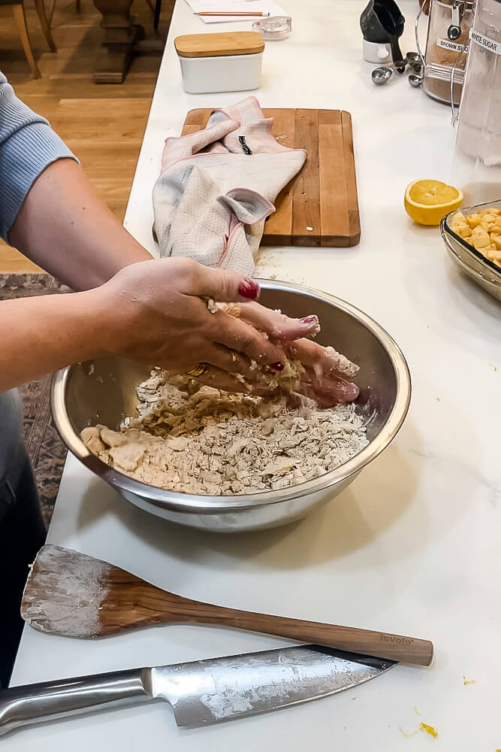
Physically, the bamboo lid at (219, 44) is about 0.16 m in length.
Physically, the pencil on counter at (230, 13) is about 0.15 m in length.
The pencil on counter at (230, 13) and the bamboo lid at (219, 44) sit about 0.31 m from each other.
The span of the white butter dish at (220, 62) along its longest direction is 0.15 m.
